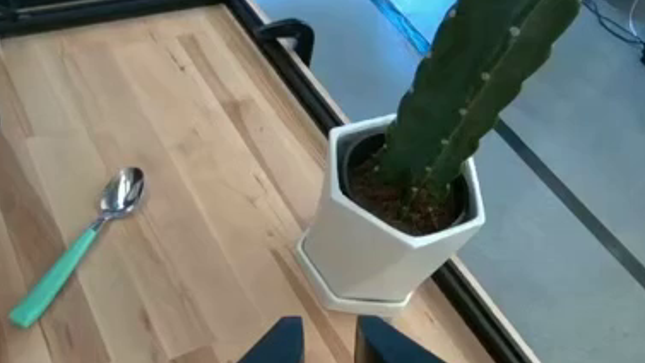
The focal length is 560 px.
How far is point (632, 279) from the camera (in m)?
1.892
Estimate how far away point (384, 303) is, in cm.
52.6
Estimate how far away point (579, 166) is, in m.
2.188
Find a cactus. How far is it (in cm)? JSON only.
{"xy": [510, 14], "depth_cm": 30.1}
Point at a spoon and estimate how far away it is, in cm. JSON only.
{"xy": [124, 192], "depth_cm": 57.3}
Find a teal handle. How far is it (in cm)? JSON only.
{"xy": [40, 297], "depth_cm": 48.6}
